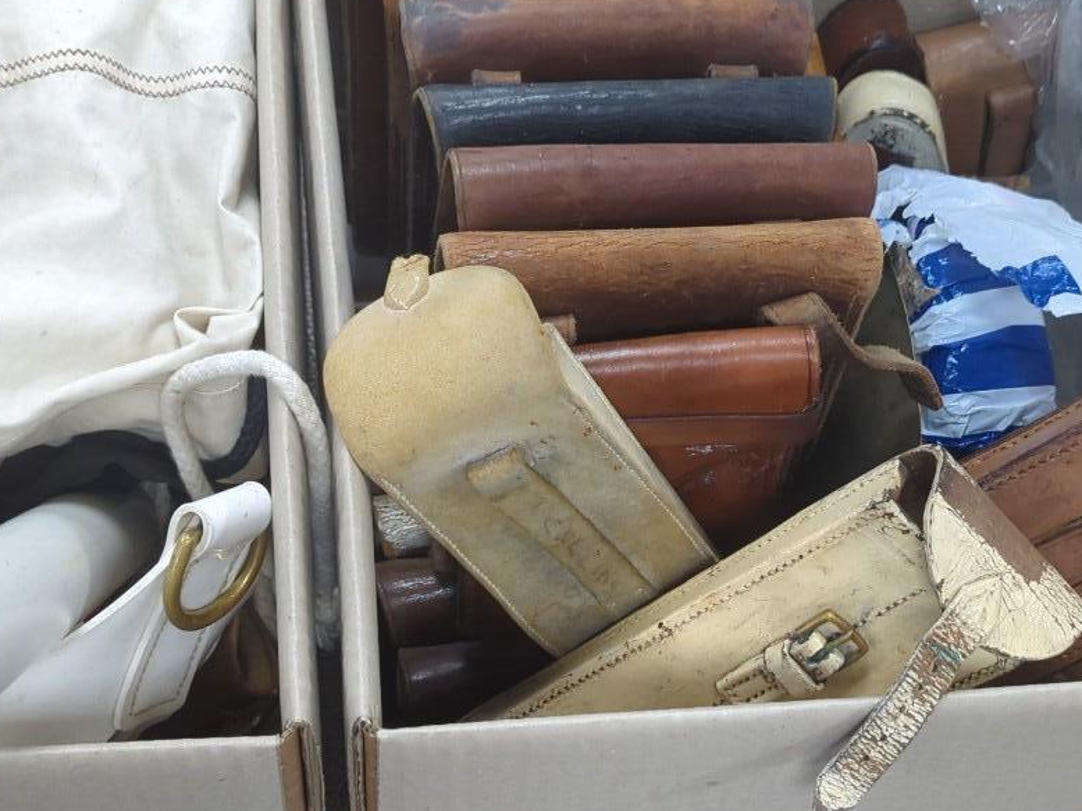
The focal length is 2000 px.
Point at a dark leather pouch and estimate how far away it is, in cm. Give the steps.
Pixel: (652, 187)
Endpoints: (442, 192), (875, 175)
Apparent size = √((875 − 442)² + (192 − 175)²) = 433 px
Actual size ≈ 16.4 cm
Distance = focal length × actual size / apparent size = 2000 × 16.4 / 433 = 75.8 cm
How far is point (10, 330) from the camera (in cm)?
74.3
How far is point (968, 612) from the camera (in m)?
0.66
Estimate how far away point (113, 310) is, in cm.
76.2
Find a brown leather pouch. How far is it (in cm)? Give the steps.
Pixel: (676, 270)
Endpoints: (448, 265), (881, 270)
Apparent size = √((881 − 448)² + (270 − 265)²) = 433 px
Actual size ≈ 16.3 cm
Distance = focal length × actual size / apparent size = 2000 × 16.3 / 433 = 75.3 cm
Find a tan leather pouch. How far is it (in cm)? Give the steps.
Pixel: (837, 618)
Endpoints: (479, 714), (1049, 566)
Apparent size = √((1049 − 479)² + (714 − 566)²) = 589 px
Actual size ≈ 20.4 cm
Distance = focal length × actual size / apparent size = 2000 × 20.4 / 589 = 69.3 cm
